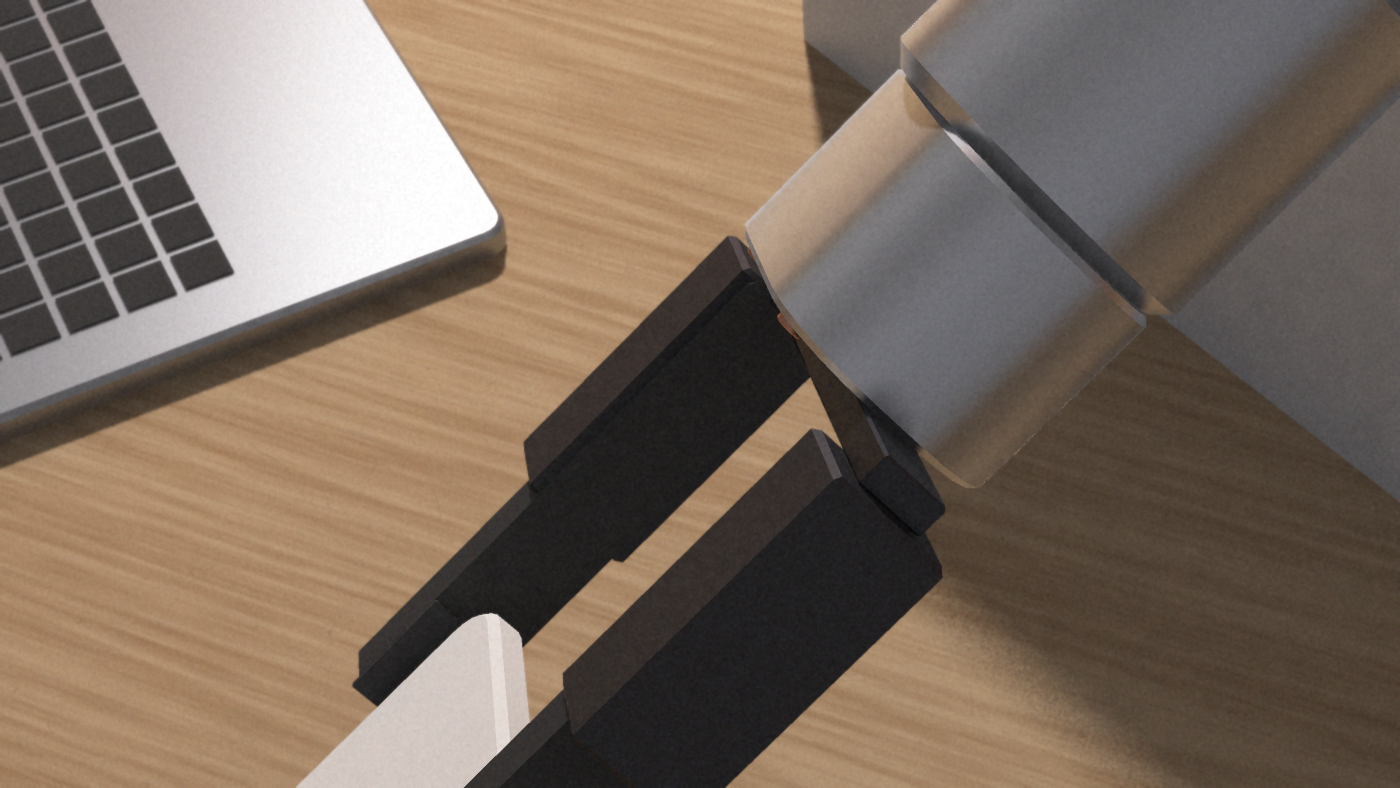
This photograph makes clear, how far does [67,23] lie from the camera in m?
0.998

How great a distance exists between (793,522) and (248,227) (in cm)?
55.2

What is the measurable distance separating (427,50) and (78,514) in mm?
221

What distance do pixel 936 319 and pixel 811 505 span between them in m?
0.038

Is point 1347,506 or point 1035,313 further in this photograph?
point 1347,506

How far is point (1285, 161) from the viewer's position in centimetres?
42.7

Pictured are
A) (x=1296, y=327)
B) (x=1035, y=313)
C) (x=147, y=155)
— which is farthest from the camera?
(x=147, y=155)

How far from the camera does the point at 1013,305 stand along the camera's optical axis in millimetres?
422

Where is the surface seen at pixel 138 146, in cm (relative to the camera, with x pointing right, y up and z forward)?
(-18.4, 8.1, 95.4)

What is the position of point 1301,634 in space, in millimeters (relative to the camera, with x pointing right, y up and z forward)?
(168, -67, 811)

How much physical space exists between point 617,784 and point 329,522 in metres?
0.445

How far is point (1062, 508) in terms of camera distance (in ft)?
2.776

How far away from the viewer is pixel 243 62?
3.216ft

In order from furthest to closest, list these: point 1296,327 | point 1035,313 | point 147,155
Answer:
point 147,155 > point 1296,327 > point 1035,313

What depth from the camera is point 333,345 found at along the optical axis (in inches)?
35.71

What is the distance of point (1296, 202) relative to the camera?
80.7cm

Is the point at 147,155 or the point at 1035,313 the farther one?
the point at 147,155

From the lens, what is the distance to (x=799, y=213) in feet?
1.474

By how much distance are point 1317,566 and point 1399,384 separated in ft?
0.188

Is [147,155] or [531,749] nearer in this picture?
[531,749]

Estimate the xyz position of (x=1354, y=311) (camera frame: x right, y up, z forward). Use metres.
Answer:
(0.182, 0.023, 0.811)

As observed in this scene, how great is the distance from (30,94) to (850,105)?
27.5cm

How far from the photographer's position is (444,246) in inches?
36.07
